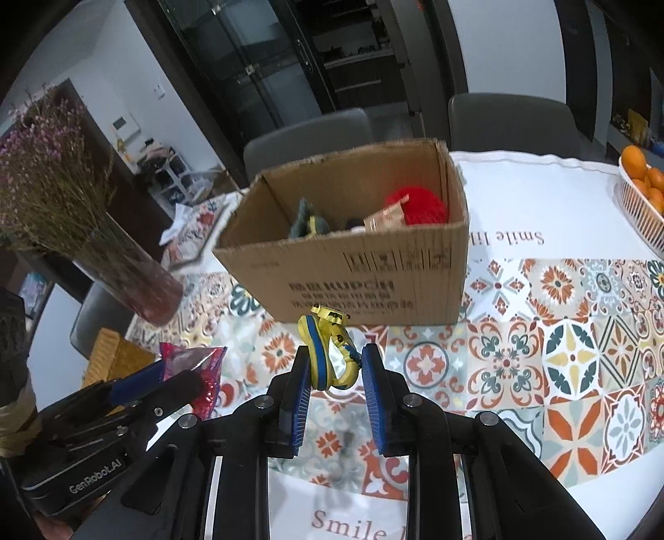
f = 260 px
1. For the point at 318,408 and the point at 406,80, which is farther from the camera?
point at 406,80
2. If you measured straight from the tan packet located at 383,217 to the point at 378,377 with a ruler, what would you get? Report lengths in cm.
19.5
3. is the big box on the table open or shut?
it's open at the top, with a few things showing inside.
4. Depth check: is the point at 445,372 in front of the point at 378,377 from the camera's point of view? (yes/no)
No.
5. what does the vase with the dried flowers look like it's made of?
it looks like it's made of see-through glass.
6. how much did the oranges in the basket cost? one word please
unknown
